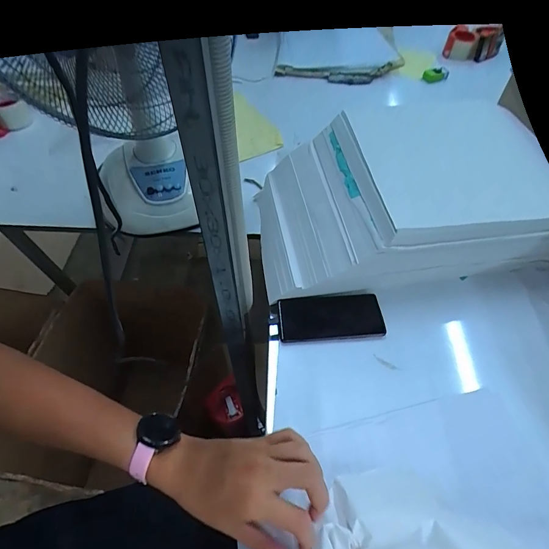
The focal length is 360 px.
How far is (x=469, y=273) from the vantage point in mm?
603

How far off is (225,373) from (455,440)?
0.649 meters

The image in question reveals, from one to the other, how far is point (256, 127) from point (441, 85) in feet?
2.044

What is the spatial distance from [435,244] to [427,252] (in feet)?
0.070

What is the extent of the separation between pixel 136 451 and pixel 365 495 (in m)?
0.260

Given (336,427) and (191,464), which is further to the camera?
(336,427)

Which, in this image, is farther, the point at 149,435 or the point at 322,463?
the point at 322,463

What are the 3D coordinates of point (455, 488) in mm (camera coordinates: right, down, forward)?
(215, 254, 428)

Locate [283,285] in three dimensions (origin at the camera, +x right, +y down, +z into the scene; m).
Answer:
(0.015, 0.018, 0.573)

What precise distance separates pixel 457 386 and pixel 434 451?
0.329ft

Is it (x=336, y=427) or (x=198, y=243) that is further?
(x=198, y=243)

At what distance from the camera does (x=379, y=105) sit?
1067 mm

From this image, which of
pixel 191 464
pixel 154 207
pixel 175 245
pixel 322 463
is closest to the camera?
pixel 191 464

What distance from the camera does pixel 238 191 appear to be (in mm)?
392

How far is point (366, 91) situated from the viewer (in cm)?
104.5

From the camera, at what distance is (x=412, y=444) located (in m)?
0.462

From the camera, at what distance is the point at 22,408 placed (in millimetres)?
380

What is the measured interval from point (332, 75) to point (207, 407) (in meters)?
0.990

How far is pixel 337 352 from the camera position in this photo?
538 mm

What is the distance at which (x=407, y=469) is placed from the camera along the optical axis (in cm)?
44.1

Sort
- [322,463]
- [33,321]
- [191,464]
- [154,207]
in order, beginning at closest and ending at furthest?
[191,464] → [322,463] → [154,207] → [33,321]

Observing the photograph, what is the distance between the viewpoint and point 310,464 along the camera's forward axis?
1.172 ft

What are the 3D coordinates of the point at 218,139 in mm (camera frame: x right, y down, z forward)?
(-46, -111, 297)
